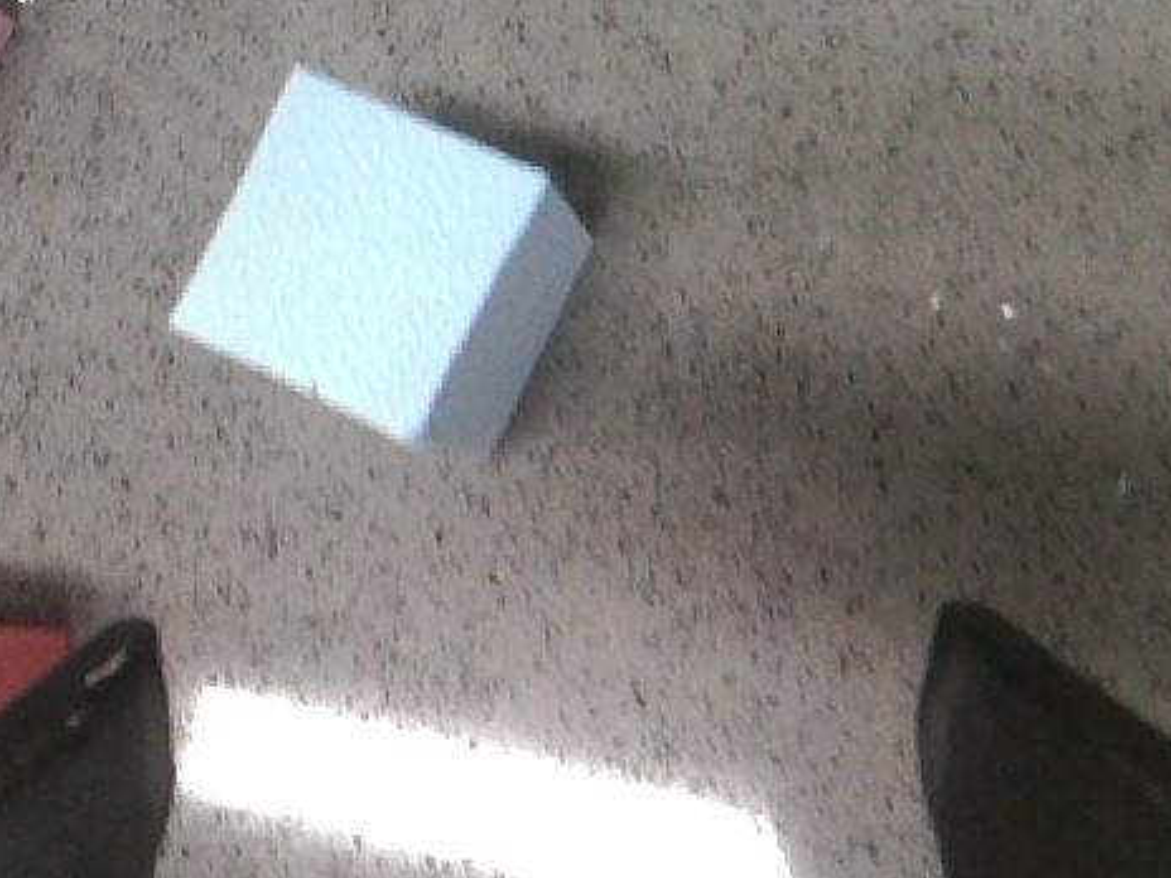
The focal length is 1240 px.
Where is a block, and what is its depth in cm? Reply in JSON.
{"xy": [392, 263], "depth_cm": 24.2}
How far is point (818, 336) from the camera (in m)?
0.288
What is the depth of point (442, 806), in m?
0.289
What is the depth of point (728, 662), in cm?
28.2
